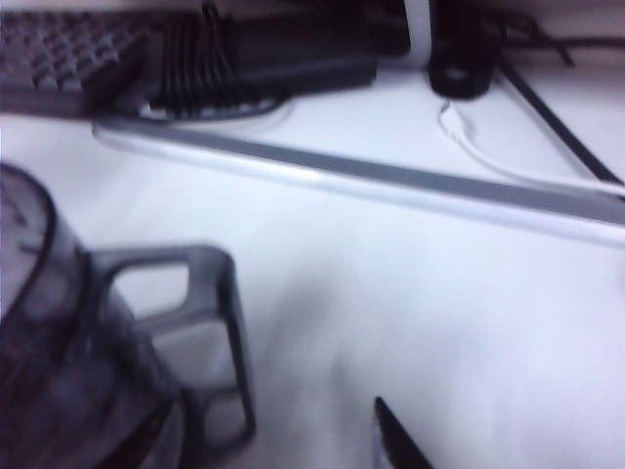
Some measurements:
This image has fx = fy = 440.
Operator: hmm, the square handle near <196, 333>... left of my hand or right?
Robot: Left
Operator: how far forward must the claw go to be level with the square handle near <196, 333>
In cm, please.
Robot: Around 6.6 cm
